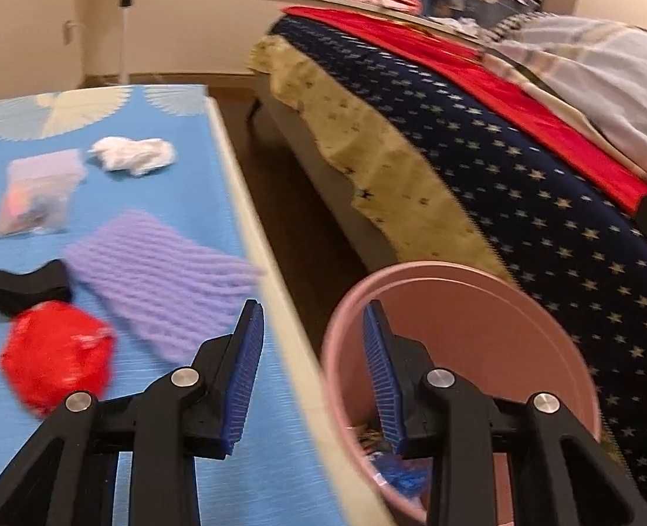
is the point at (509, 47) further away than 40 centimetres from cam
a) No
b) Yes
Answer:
b
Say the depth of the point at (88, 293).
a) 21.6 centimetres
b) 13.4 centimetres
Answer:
a
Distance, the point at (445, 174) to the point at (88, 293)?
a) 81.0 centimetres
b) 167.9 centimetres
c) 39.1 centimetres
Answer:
c
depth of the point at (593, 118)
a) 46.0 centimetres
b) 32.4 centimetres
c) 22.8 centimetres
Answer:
b
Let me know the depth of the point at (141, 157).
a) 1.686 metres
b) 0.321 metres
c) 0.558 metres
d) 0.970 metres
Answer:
b
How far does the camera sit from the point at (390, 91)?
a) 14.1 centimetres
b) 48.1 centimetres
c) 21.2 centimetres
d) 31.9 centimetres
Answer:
b
